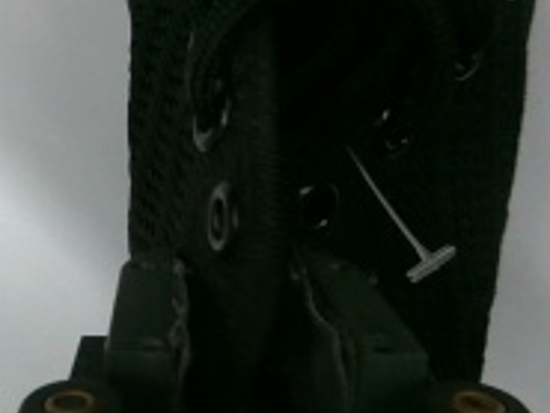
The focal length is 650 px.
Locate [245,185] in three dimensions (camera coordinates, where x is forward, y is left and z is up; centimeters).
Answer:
(9.3, 0.5, 0.3)

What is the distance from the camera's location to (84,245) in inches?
7.46

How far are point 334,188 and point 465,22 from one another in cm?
4.0

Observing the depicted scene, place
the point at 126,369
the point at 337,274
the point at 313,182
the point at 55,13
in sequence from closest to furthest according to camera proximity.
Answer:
the point at 126,369 → the point at 337,274 → the point at 313,182 → the point at 55,13

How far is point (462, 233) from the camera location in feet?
0.487

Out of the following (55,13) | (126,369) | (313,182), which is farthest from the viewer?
(55,13)

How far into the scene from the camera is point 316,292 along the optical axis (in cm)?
9.3

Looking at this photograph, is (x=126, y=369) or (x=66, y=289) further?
(x=66, y=289)

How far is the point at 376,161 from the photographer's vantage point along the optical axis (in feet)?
0.468

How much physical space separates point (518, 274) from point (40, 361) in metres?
0.146

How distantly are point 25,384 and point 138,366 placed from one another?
134mm

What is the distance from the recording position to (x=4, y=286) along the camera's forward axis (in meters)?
0.187

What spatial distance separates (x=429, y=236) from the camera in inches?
5.79

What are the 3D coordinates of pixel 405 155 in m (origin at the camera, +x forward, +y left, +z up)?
(0.143, -0.027, 0.010)

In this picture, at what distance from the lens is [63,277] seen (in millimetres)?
189

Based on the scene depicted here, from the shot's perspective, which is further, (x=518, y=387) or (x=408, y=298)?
(x=518, y=387)

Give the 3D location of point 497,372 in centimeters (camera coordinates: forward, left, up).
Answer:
(20.2, -6.6, -5.0)

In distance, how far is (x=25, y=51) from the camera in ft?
0.607

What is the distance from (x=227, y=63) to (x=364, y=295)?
0.039 m

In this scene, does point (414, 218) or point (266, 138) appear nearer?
point (266, 138)

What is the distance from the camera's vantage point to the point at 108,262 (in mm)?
190
